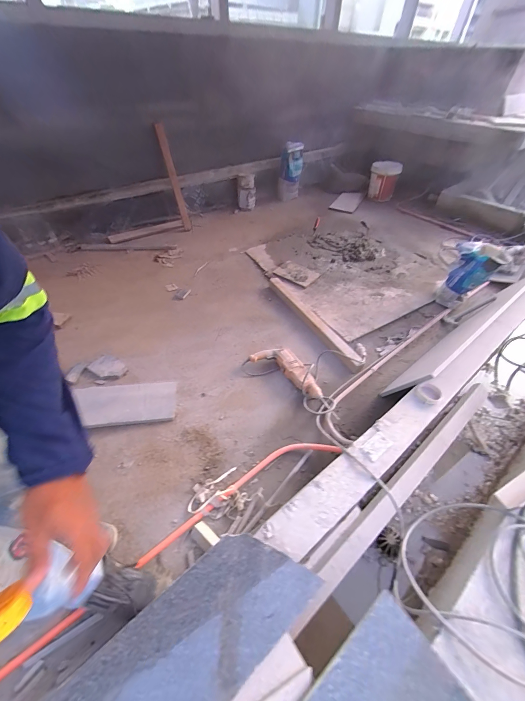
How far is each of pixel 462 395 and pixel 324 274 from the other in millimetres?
1116

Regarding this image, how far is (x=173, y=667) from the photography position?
0.52 m

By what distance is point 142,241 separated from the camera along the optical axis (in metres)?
2.12

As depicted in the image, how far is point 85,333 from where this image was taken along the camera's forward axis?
149.4 cm

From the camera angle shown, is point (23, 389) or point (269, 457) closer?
point (23, 389)

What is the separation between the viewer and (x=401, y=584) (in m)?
0.81

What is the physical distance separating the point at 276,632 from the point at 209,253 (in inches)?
81.07

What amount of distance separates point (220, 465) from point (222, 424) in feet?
0.56

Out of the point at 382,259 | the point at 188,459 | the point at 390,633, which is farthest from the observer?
the point at 382,259

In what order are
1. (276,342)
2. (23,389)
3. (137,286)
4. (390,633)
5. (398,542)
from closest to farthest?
1. (23,389)
2. (390,633)
3. (398,542)
4. (276,342)
5. (137,286)

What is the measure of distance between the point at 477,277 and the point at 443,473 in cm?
111.2

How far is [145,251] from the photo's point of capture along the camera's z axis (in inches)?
79.06

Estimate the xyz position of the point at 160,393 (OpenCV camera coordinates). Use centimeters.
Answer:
(-45.9, 19.2, 121.5)

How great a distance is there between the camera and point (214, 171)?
91.98 inches

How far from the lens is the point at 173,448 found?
1.08 m

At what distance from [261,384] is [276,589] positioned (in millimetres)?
792

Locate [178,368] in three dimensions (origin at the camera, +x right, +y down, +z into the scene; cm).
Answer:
(-42.3, 9.1, 136.1)

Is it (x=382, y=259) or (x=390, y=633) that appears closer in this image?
(x=390, y=633)

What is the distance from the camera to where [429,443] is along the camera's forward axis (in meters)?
1.10

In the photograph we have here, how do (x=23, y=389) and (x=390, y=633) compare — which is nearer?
(x=23, y=389)

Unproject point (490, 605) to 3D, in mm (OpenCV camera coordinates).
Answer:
(545, 610, 649)

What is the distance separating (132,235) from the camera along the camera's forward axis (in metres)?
2.17

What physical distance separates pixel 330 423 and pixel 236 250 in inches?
59.07
